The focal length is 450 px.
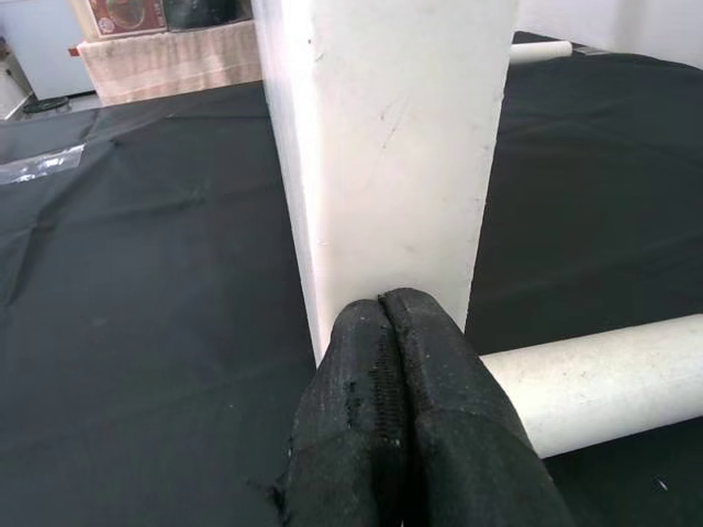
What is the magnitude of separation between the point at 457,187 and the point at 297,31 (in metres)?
0.042

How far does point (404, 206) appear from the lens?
9.2 centimetres

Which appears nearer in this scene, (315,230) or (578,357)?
(315,230)

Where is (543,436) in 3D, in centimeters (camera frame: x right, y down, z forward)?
(5.9, 5.4, 14.0)

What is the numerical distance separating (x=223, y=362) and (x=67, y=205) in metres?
0.274

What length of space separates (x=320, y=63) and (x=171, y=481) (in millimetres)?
186

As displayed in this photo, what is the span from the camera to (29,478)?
19.4 cm

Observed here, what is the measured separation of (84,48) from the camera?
117.2cm

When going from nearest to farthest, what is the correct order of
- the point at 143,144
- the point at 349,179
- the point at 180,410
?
the point at 349,179 → the point at 180,410 → the point at 143,144

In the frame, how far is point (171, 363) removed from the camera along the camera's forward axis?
241 mm

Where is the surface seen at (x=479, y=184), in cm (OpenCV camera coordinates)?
(2.6, -1.6, 9.3)

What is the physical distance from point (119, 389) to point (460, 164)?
0.217 meters

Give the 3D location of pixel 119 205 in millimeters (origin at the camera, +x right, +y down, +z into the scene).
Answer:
(-209, -50, 397)

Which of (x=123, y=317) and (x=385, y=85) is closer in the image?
(x=385, y=85)

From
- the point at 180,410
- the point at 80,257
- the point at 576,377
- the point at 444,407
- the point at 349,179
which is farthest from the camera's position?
the point at 80,257

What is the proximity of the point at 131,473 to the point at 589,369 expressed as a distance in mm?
189

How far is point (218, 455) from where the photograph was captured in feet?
0.651

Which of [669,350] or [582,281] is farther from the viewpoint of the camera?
[582,281]

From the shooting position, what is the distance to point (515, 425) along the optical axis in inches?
2.36

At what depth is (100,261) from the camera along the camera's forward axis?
1.076ft

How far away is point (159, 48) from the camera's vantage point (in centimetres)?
120.0

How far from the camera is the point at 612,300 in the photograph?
255 mm

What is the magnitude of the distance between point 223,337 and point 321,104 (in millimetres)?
200
